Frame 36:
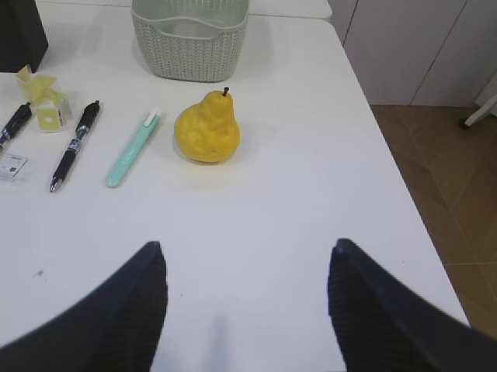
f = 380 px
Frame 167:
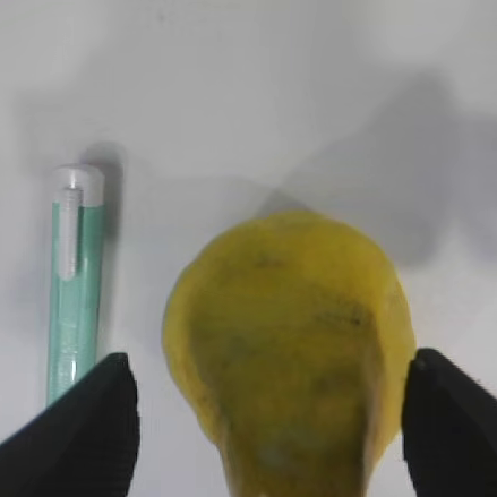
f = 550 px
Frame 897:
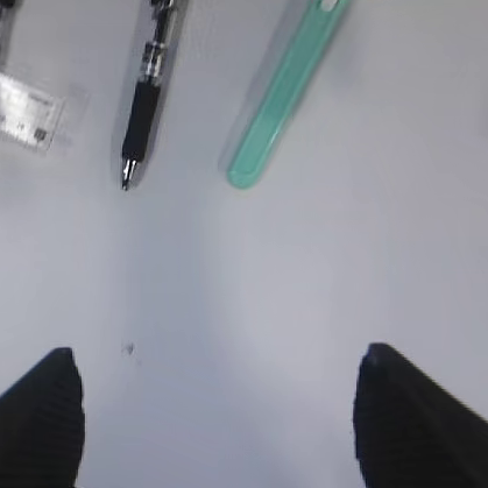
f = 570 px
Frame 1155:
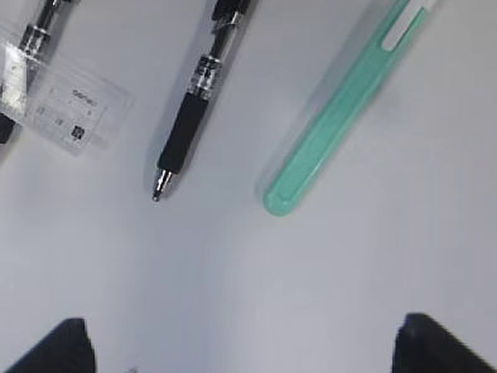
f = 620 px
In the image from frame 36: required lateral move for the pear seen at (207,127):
left
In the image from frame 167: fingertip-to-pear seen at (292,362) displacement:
right: 5 mm, up: 7 mm, back: 8 mm
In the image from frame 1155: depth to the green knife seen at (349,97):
287 mm
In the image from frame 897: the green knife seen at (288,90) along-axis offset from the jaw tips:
175 mm
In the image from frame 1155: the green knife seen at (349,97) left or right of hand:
right
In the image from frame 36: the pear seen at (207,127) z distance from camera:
406 mm
